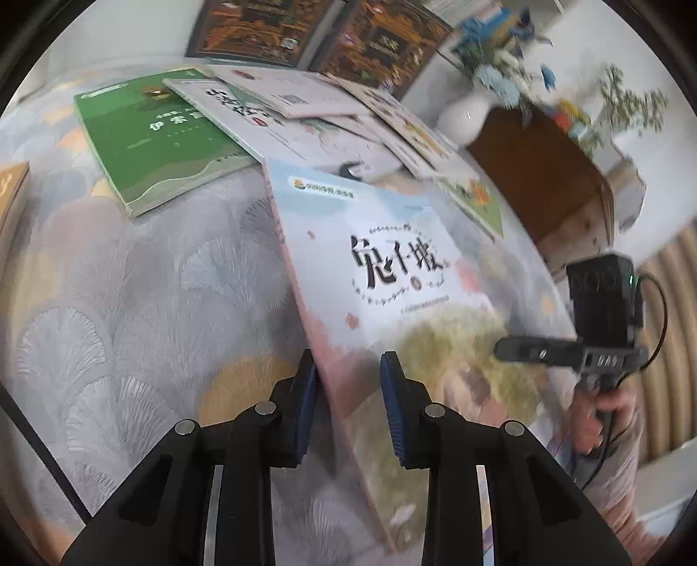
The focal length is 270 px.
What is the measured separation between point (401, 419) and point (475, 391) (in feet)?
0.323

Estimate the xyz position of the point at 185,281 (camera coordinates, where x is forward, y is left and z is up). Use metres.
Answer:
(0.107, 0.074, 0.004)

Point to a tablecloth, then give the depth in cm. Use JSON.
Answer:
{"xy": [131, 313], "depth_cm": 8.7}

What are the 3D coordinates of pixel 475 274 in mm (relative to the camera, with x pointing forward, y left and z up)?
(221, -116, 14)

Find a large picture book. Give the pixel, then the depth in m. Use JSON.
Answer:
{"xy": [391, 278], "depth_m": 0.161}

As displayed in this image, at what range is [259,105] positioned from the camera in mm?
200

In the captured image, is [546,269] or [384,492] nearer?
[384,492]

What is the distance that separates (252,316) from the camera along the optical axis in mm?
116

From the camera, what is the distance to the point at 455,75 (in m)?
0.435

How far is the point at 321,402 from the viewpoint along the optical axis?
112 mm

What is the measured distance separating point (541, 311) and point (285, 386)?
1.141 ft

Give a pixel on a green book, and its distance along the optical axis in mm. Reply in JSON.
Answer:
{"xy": [153, 139], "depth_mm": 128}

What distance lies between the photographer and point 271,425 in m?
0.071

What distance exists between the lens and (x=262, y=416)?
7.3 cm

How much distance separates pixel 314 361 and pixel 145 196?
127mm

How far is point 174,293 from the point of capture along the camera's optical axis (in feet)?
0.335

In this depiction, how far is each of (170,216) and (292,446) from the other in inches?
4.95

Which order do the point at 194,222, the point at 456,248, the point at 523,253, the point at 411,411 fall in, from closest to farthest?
the point at 411,411, the point at 194,222, the point at 456,248, the point at 523,253

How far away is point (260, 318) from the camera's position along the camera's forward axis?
0.118m

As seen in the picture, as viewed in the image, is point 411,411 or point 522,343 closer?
point 411,411
